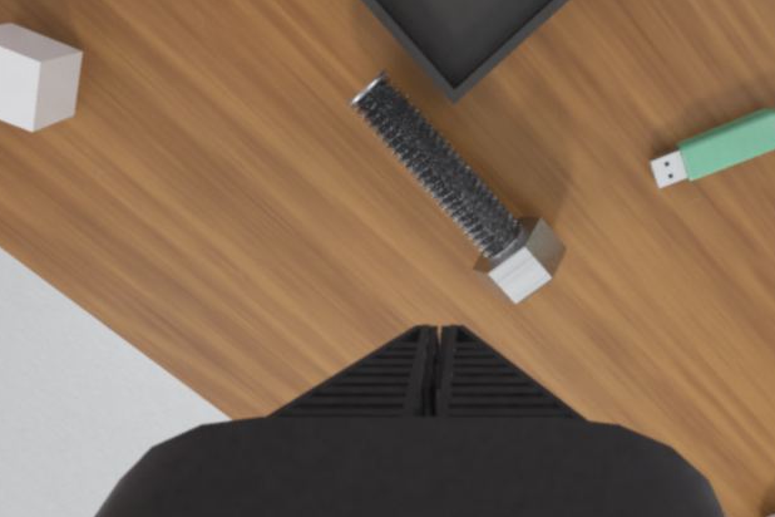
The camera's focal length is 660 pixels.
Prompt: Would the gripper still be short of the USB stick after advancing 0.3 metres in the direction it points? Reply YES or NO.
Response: NO

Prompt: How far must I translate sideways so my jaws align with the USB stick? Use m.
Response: 0.101 metres right

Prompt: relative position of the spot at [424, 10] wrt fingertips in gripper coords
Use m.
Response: 0.012 metres left, 0.063 metres up, 0.130 metres forward

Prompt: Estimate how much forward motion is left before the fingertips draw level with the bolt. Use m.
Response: around 0.110 metres

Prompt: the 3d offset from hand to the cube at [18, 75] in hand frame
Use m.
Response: 0.152 metres left, 0.043 metres up, 0.109 metres forward

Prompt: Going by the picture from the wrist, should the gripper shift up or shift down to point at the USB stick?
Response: up

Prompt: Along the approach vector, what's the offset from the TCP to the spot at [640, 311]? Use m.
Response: around 0.132 metres

